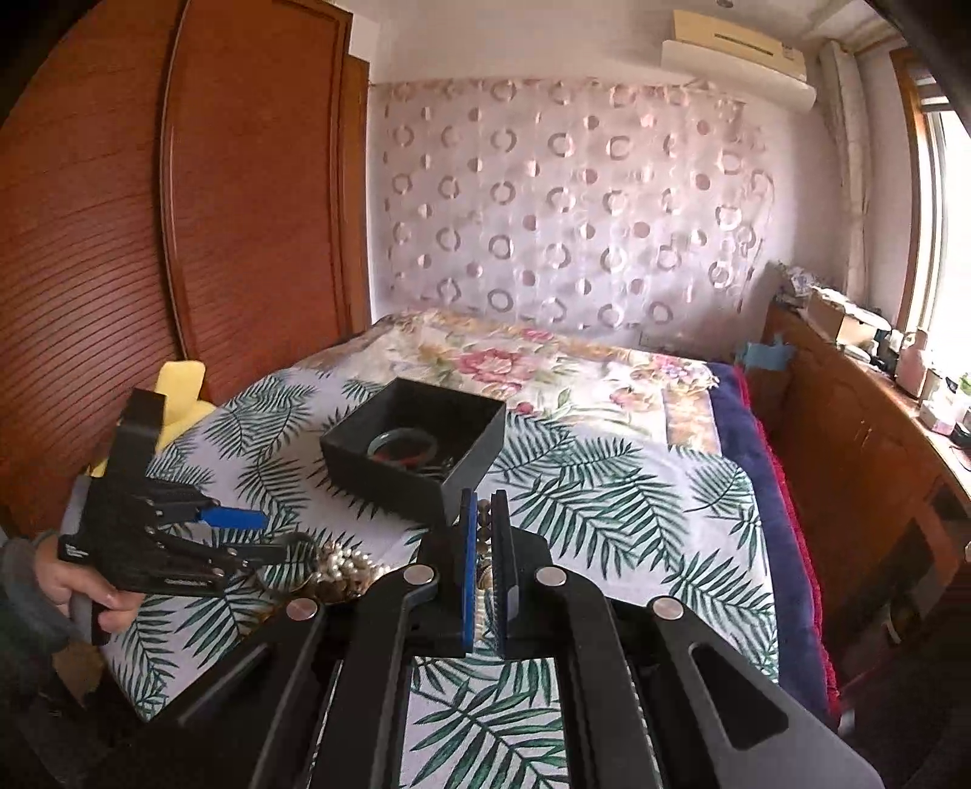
Input: Does the black box surpass 40 cm in width? True or false?
Output: false
Input: The leaf-print bedspread @ [649, 519] or the black box, which one's closer?
Output: the leaf-print bedspread
